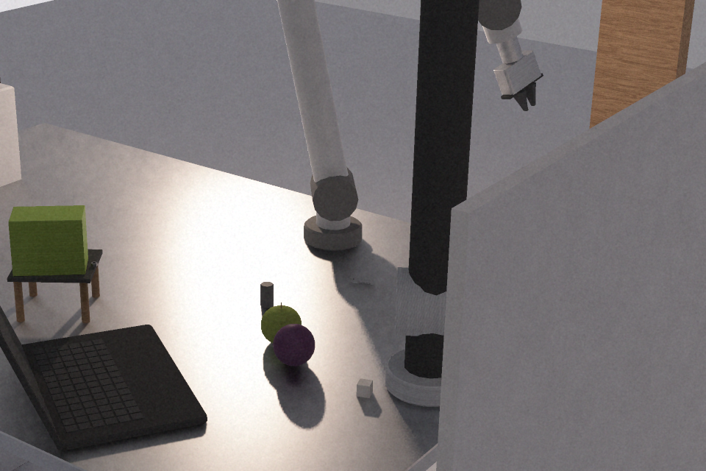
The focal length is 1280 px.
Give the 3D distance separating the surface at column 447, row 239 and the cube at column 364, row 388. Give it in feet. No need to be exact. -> 1
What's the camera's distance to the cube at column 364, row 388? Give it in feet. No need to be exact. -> 6
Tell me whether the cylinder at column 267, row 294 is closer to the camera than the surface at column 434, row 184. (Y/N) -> N
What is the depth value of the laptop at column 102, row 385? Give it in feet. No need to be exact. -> 6
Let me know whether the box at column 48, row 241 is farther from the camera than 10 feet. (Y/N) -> N
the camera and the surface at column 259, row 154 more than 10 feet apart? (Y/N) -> Y
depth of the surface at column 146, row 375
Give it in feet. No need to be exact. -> 6
